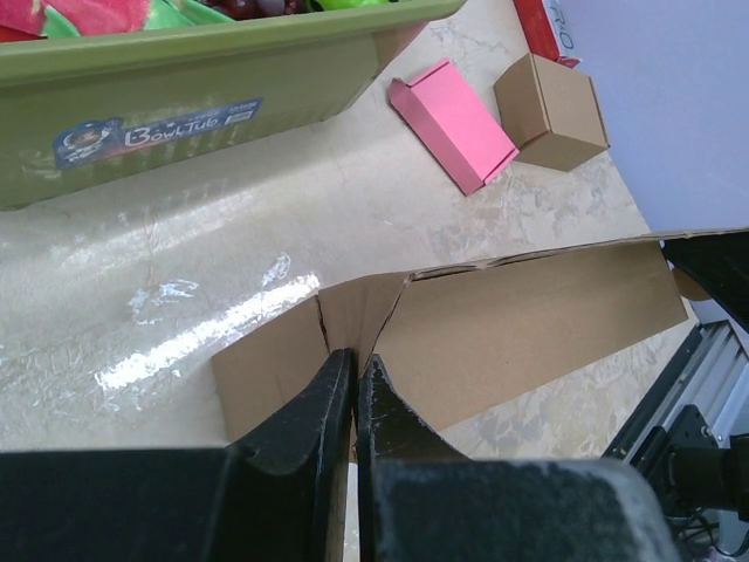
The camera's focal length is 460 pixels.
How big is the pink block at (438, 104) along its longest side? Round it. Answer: approximately 13 cm
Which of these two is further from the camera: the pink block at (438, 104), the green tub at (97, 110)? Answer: the pink block
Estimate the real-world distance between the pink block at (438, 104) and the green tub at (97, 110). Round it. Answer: approximately 33 cm
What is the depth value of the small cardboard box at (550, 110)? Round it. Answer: approximately 50 cm
